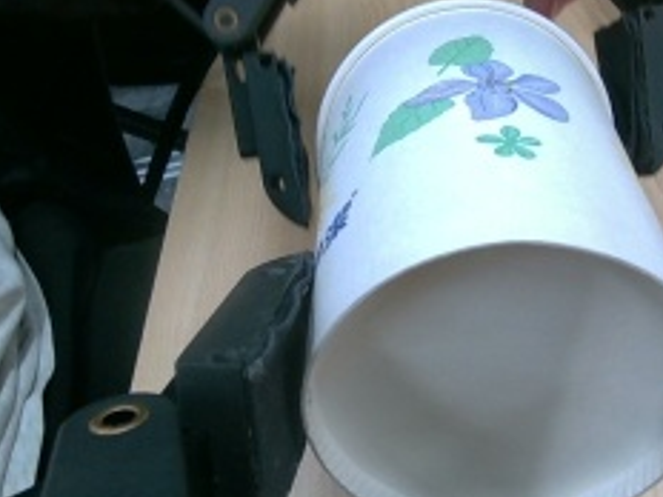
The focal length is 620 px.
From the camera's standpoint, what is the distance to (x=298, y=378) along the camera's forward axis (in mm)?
79

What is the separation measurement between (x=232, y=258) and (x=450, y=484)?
23.4 cm

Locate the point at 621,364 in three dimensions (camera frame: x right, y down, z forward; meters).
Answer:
(0.035, 0.014, 0.070)

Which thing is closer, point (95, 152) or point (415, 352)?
point (415, 352)

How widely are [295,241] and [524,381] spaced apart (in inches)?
9.09

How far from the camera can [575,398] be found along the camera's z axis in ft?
0.24

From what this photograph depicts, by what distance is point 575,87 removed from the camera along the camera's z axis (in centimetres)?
9.3

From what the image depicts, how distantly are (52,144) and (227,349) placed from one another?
40.6 cm

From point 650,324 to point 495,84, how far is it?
41 mm

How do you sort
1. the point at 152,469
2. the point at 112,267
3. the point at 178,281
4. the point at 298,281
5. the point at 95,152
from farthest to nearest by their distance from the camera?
the point at 95,152 > the point at 112,267 > the point at 178,281 > the point at 298,281 > the point at 152,469

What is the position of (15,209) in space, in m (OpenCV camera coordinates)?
(-0.176, -0.021, 0.387)

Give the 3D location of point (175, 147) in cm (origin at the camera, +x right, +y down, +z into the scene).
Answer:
(-10.5, -7.0, 45.7)

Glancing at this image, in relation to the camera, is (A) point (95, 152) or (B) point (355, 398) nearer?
(B) point (355, 398)

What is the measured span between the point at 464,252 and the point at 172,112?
15.83 inches

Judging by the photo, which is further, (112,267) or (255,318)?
(112,267)

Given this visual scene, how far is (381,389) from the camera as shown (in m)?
0.07

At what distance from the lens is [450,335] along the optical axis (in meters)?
0.07

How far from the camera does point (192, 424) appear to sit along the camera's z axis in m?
0.07

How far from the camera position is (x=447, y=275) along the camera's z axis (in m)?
0.07

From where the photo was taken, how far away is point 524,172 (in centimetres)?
7.2

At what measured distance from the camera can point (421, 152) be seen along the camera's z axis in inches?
3.18

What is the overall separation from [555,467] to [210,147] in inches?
12.42

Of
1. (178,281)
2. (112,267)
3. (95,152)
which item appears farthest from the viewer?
(95,152)
